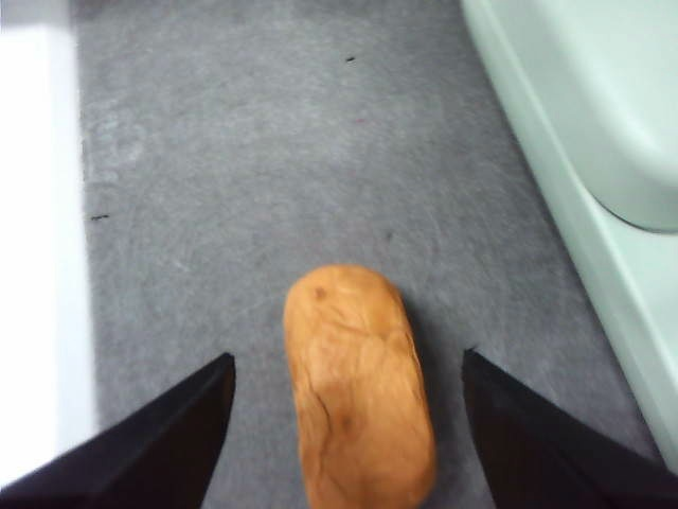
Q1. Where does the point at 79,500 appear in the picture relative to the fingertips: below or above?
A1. below

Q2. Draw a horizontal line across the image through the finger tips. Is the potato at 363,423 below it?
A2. yes

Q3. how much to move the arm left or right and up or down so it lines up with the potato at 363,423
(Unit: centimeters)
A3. right 0.4; down 3.6

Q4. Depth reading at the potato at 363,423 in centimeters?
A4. 15.5

